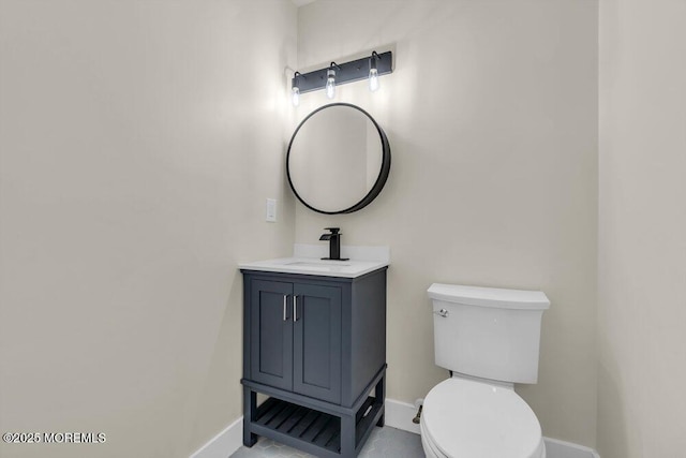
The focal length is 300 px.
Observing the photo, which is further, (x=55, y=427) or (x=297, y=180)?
(x=297, y=180)

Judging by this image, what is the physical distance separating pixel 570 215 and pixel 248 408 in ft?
5.67

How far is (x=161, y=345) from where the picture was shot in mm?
1112

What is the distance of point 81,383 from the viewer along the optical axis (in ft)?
2.93

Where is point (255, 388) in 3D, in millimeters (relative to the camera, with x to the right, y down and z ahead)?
(-421, 770, 1451)

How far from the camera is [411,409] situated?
1585 mm

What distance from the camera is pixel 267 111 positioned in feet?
5.56

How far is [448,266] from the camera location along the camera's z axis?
1522 millimetres

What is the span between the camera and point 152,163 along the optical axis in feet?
3.57

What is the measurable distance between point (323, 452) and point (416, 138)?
1561mm

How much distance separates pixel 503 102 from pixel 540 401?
4.55ft

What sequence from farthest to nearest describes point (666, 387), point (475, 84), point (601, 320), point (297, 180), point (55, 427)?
point (297, 180) > point (475, 84) > point (601, 320) > point (55, 427) > point (666, 387)

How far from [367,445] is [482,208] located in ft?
4.19

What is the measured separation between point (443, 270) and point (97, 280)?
55.4 inches

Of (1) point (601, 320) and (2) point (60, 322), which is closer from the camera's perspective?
(2) point (60, 322)

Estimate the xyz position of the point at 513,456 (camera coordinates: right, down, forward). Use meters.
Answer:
(0.46, 0.61, 0.81)

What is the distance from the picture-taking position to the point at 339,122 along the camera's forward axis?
68.2 inches

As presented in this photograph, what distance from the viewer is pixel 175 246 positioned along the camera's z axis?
3.83 feet

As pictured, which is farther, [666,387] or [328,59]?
[328,59]

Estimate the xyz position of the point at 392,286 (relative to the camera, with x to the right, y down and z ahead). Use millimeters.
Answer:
(273, 318, 1651)

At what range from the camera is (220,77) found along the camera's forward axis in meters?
1.38

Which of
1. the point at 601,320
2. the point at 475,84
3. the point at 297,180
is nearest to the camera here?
the point at 601,320

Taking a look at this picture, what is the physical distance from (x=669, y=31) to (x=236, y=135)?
1.50 metres
